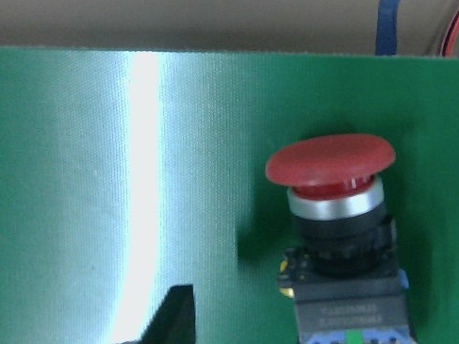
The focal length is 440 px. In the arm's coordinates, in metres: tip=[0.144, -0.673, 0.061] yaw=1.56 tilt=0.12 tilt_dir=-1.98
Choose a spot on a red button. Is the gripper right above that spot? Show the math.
Red button: pixel (334, 167)
Going straight down, the gripper lands at: (325, 292)
Offset right in the image ≈ 0.004 m
Offset up in the image ≈ 0.050 m
Image right, in the arm's axes = (cos(yaw), sin(yaw)) = (cos(1.56), sin(1.56)) = (0.011, 1.000)
Image up, in the arm's axes = (-sin(yaw), cos(yaw)) = (-1.000, 0.011)
Move = offset right × image right + offset up × image up = 0.004 × (0.011, 1.000) + 0.050 × (-1.000, 0.011) = (-0.050, 0.005) m
New position = tip + move = (0.144, -0.673) + (-0.050, 0.005) = (0.094, -0.668) m
Distance to move = √((-0.050)² + 0.005²) = 0.050 m
Lined up (within 0.02 m)? 0.050 ≥ 0.02, so no
